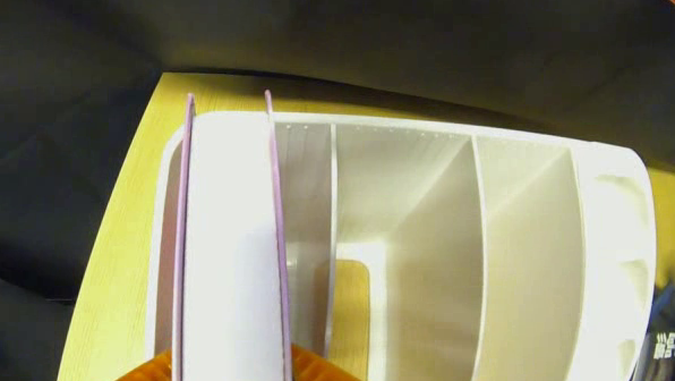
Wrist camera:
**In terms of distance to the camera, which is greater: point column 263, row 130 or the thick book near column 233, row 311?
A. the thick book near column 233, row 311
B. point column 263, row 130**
B

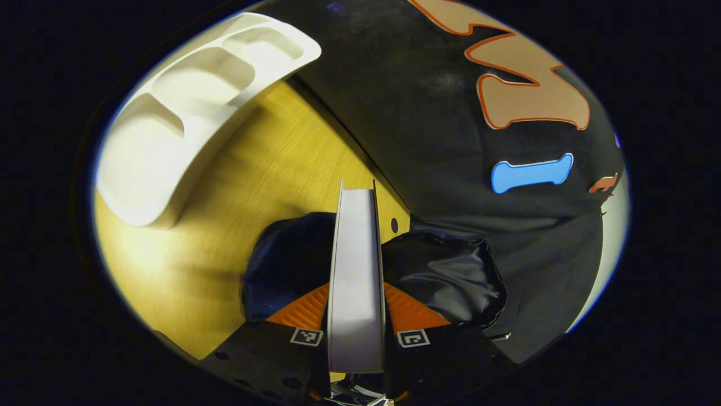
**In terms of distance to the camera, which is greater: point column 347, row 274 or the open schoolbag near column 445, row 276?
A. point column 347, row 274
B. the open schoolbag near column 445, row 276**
B

